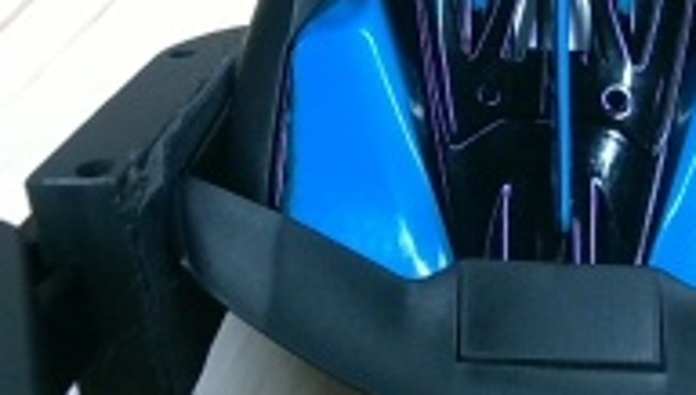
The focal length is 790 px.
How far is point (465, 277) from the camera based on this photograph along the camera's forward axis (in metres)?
0.070

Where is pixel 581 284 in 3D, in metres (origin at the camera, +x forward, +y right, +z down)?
(0.068, 0.021, 0.008)

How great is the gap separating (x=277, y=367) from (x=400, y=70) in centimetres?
4.6

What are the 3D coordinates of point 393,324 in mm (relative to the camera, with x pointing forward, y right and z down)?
(69, 4, 11)

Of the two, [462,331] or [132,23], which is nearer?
[462,331]

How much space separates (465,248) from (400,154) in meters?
0.011

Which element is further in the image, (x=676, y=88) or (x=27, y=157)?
(x=27, y=157)

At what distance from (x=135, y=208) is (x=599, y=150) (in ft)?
0.144

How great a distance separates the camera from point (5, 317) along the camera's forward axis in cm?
6.8

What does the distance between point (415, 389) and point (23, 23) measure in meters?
0.095

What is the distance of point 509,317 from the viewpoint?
0.222 ft

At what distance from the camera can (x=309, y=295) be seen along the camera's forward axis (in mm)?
72

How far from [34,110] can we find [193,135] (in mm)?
50

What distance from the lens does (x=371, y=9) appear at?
84mm

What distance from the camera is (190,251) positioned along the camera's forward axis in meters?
0.079

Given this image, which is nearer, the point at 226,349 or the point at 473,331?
the point at 473,331

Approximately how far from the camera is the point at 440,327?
68 mm

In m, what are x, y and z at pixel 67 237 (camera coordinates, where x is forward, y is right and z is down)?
(0.076, -0.024, 0.003)

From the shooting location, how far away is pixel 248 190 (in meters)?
0.083

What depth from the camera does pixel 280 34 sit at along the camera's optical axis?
0.086 meters

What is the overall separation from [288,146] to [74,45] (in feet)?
0.199
